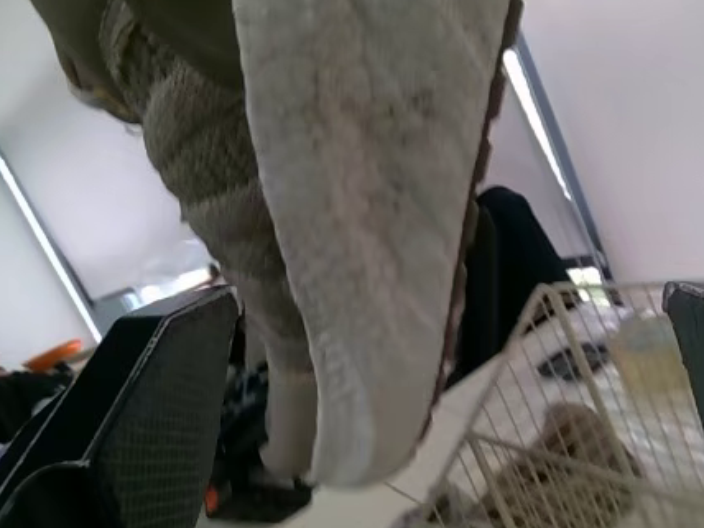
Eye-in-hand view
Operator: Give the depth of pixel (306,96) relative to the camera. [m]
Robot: Approx. 0.101 m.
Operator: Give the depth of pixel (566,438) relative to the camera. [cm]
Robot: Approx. 45.4 cm.
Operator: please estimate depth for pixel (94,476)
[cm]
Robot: Approx. 6.2 cm.
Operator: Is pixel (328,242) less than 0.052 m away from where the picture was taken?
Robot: No.
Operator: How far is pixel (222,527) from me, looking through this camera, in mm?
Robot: Approx. 270 mm.
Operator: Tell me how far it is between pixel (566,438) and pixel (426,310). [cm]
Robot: Approx. 37.6 cm.
